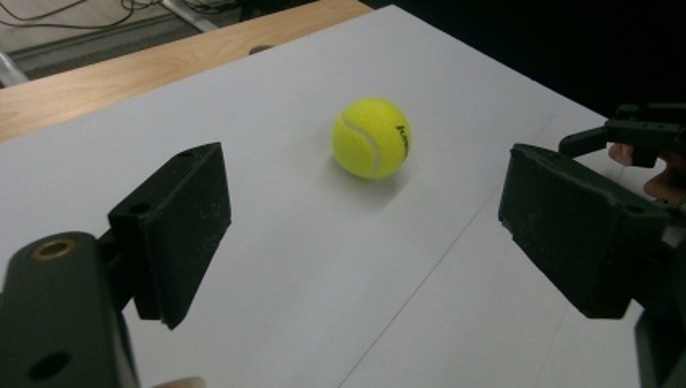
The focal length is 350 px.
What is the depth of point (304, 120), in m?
0.345
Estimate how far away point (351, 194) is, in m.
0.294
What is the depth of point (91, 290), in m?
0.055
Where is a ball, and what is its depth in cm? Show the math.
Location: (371, 136)
Edges: (371, 97), (371, 178)
Span in pixels = 178 − 97 = 81 px
Real span ≈ 6.3 cm
Distance = focal length × real span / span in pixels = 350 × 6.3 / 81 = 27.2 cm
